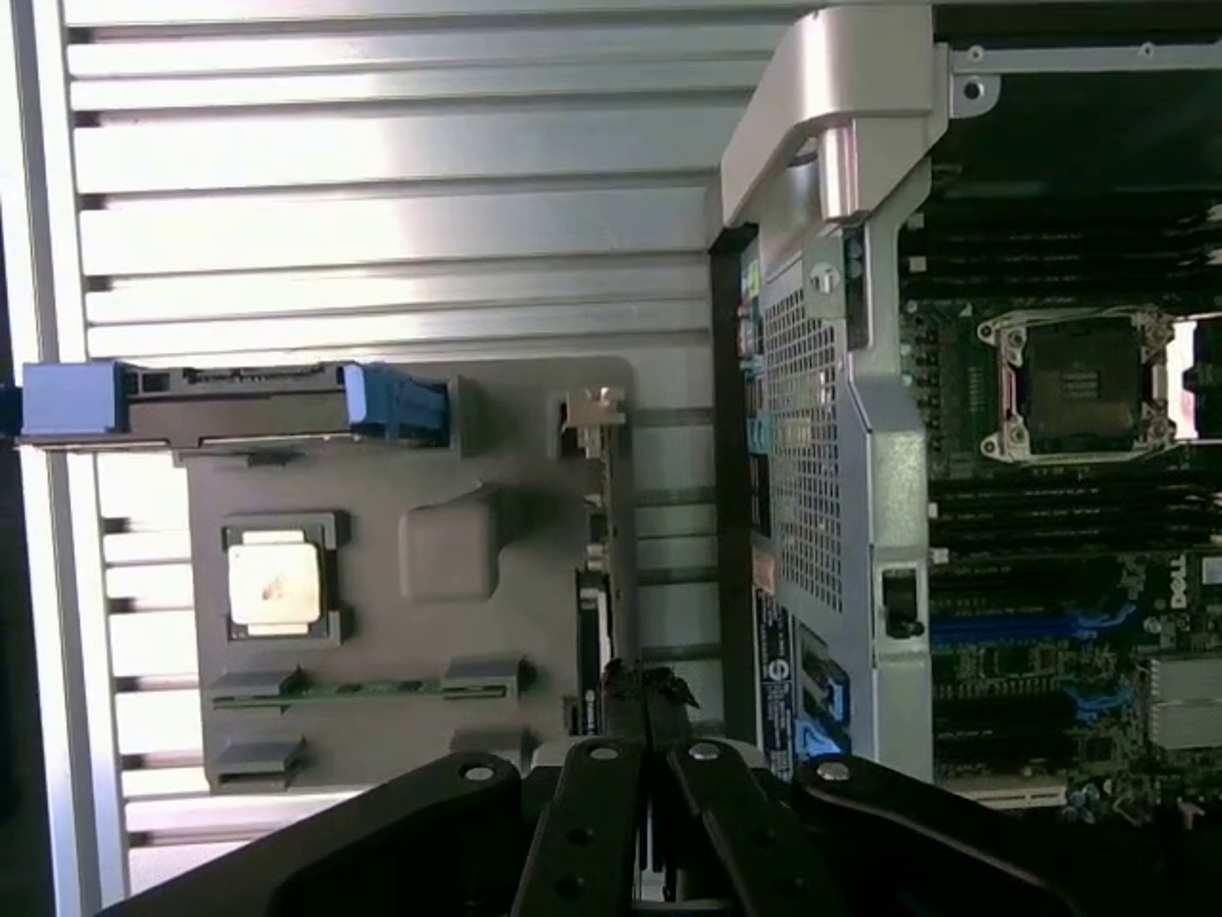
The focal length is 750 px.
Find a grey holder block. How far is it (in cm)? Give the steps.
Pixel: (451, 539)
Edge pixels: (400, 542), (505, 542)
Apparent size = 505 - 400 = 105 px
True size ≈ 3.2 cm
Distance = focal length · true size / apparent size = 750 · 3.2 / 105 = 22.9 cm
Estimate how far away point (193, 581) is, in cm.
36.7
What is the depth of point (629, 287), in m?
0.376
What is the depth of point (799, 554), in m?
0.286
